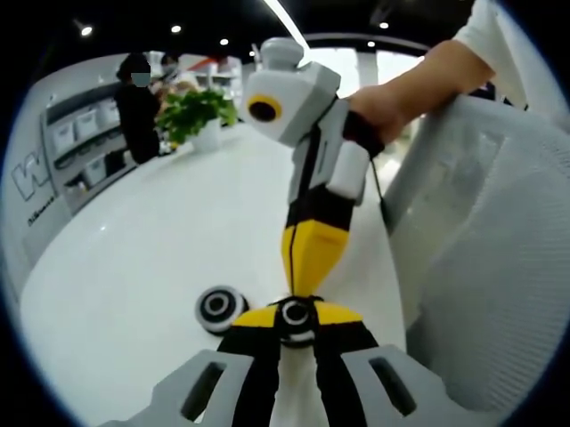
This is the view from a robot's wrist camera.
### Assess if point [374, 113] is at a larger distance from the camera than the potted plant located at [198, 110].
No.

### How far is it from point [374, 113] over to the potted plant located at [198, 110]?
I'd say 70.0 cm.

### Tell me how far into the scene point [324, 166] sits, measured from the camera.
11.1 cm or so.

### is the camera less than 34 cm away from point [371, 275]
Yes.

